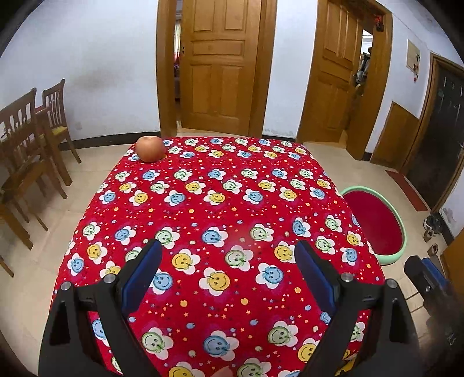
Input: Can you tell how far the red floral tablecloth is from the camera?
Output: 11.7 inches
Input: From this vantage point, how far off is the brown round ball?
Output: 15.2 inches
